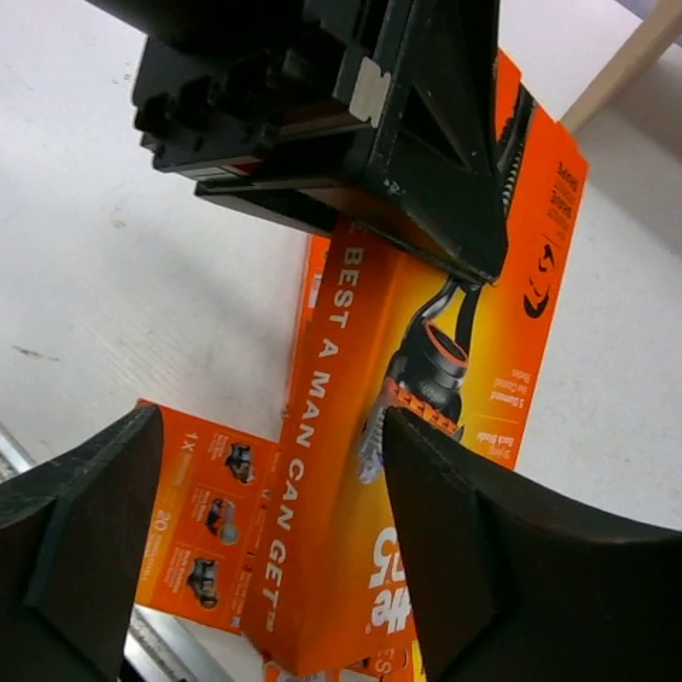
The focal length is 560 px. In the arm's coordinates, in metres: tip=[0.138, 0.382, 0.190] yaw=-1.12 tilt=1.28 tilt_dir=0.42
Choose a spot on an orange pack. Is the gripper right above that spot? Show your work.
Orange pack: pixel (425, 341)
Where the gripper would land: (230, 494)
Offset right in the picture ~ 0.044 m
Offset up in the picture ~ 0.018 m
Picture right, in the arm's axes = (cos(yaw), sin(yaw)) = (cos(-1.12), sin(-1.12)) = (0.436, -0.900)
Picture up, in the arm's axes = (-sin(yaw), cos(yaw)) = (0.900, 0.436)
Move = offset right * picture right + offset up * picture up = 0.044 * (0.436, -0.900) + 0.018 * (0.900, 0.436) = (0.035, -0.032) m
Target = tip + move = (0.138, 0.382) + (0.035, -0.032) = (0.173, 0.350) m
Distance to move = sqrt(0.035**2 + (-0.032)**2) = 0.047 m
Lined up (within 0.02 m)? 0.047 >= 0.02, so no
